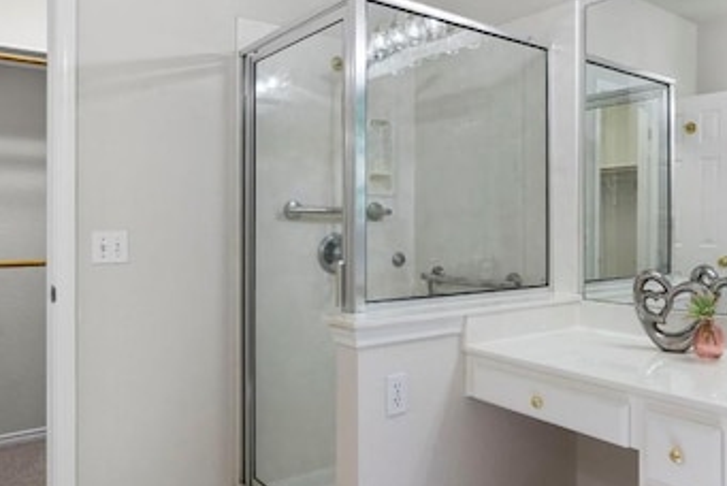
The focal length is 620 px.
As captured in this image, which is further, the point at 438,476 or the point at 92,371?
the point at 92,371

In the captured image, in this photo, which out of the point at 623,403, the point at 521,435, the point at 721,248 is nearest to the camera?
the point at 623,403

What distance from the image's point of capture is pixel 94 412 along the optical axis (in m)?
2.32

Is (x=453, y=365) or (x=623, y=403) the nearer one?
(x=623, y=403)

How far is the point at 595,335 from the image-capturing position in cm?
197

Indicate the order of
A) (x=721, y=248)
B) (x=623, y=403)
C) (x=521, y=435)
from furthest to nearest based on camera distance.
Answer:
1. (x=521, y=435)
2. (x=721, y=248)
3. (x=623, y=403)

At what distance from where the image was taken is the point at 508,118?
223 centimetres

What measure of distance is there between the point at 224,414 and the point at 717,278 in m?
1.88

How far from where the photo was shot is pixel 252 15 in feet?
8.45

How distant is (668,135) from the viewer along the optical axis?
183 centimetres

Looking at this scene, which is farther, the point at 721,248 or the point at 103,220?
the point at 103,220

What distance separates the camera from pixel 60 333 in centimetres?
226

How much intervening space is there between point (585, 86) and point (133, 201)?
1656 millimetres

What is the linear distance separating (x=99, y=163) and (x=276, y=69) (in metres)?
0.69

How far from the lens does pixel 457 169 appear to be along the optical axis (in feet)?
7.29

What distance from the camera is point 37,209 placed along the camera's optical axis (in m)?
3.54

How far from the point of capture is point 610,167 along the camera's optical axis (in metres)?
2.03

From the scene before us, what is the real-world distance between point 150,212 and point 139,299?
1.04 feet

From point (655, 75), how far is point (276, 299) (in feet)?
5.21

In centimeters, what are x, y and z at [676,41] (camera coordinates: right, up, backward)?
(97, 63, -179)

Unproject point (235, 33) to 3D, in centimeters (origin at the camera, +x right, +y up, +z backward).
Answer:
(-48, 82, -253)

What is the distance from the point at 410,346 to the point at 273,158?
103 centimetres

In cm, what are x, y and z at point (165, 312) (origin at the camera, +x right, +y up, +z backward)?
(-71, -26, -244)
